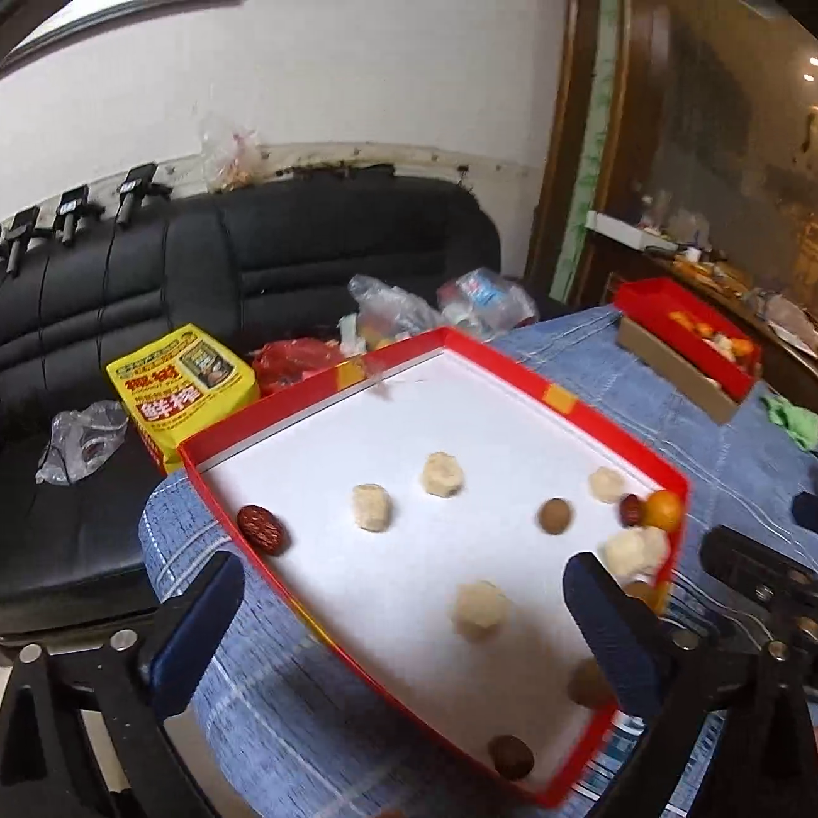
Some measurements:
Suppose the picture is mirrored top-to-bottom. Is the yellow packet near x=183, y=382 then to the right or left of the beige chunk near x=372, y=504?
Left.

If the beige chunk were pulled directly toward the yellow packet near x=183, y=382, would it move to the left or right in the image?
Left.

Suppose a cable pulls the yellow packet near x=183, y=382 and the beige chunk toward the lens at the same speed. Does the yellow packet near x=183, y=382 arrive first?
No.

